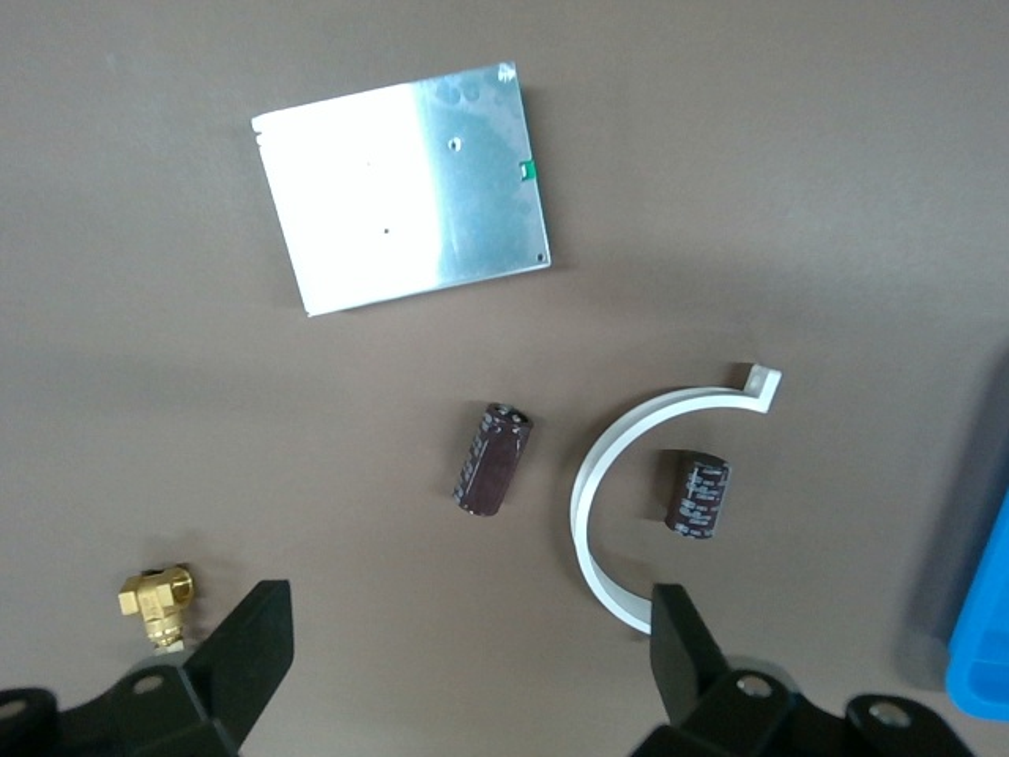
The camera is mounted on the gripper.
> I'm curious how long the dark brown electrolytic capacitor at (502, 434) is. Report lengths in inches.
Roughly 2.6 in.
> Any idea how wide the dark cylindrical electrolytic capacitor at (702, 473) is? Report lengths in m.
I'd say 0.027 m.
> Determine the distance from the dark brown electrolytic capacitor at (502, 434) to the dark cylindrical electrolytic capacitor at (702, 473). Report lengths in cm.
Close to 12.0 cm.
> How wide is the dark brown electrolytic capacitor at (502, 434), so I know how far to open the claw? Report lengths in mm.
Somewhere near 28 mm.
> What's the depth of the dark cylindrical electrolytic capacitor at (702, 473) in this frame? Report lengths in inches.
Its depth is about 14.1 in.
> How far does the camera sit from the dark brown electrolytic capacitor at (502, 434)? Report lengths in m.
Close to 0.351 m.
